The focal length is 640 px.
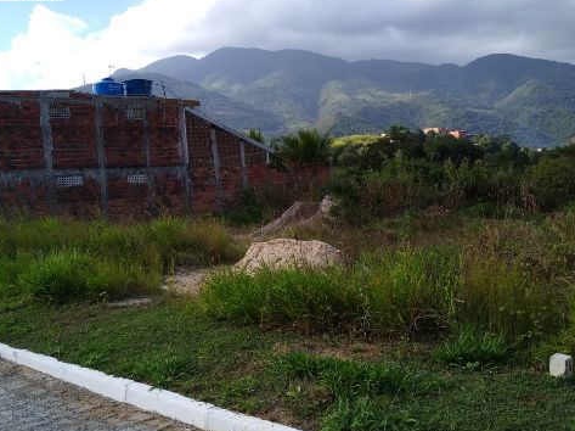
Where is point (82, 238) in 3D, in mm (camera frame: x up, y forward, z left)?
(-380, 10756, 3470)

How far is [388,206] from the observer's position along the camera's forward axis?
15046mm

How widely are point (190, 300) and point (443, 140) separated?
23402mm

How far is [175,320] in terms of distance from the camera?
6.68m

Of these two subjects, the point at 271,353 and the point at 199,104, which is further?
the point at 199,104

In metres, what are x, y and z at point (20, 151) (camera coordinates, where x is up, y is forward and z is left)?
(1.85, 18.40, 7.76)

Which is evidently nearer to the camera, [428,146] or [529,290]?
[529,290]

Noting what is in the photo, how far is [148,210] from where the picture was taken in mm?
20633

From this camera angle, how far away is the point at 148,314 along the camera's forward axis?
7.11m

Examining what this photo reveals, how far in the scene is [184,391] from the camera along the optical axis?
479 centimetres

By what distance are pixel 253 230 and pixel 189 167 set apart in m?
5.66

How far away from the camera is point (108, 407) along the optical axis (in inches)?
194

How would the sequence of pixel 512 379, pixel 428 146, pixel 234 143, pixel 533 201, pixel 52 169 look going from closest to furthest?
pixel 512 379 < pixel 533 201 < pixel 52 169 < pixel 234 143 < pixel 428 146

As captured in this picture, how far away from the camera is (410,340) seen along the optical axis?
5.39m

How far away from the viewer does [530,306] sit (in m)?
5.32

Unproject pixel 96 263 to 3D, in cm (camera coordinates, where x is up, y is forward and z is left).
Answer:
(-67, 894, 268)

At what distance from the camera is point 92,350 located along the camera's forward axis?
603cm

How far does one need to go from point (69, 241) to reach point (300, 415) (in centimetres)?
755

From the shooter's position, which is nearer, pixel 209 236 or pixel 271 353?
pixel 271 353

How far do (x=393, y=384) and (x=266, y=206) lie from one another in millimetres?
16819

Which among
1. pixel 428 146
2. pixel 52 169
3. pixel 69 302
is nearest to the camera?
pixel 69 302

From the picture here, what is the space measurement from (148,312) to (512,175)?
12620 millimetres

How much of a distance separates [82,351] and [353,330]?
2562mm
